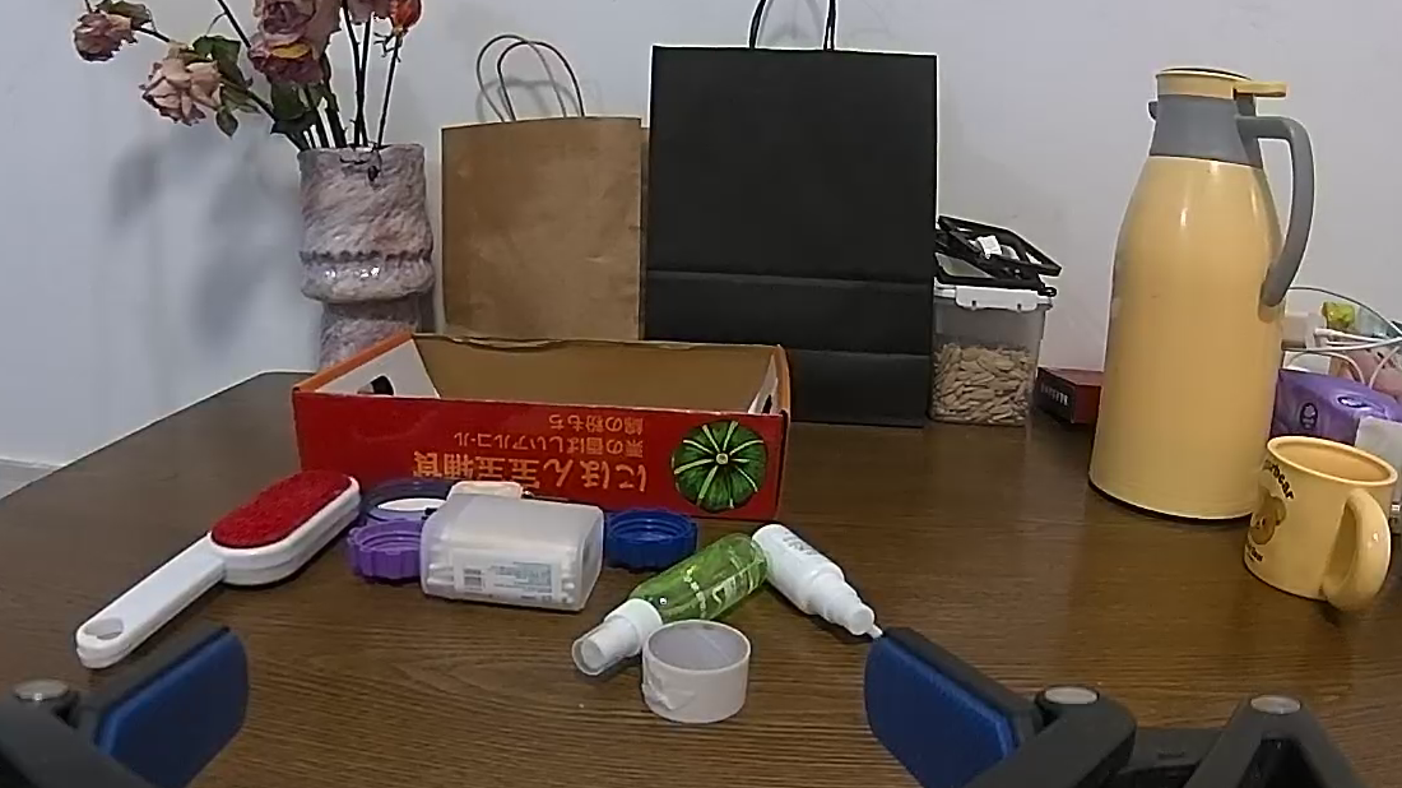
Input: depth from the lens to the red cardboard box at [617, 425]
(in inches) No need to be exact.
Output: 23 inches.
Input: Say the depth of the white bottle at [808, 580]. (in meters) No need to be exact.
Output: 0.46 meters.
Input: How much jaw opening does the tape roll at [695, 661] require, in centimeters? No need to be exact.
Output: 4 centimeters.
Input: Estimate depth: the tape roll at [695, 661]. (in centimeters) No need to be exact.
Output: 40 centimeters.
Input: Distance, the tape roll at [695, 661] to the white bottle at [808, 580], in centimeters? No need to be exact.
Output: 9 centimeters.
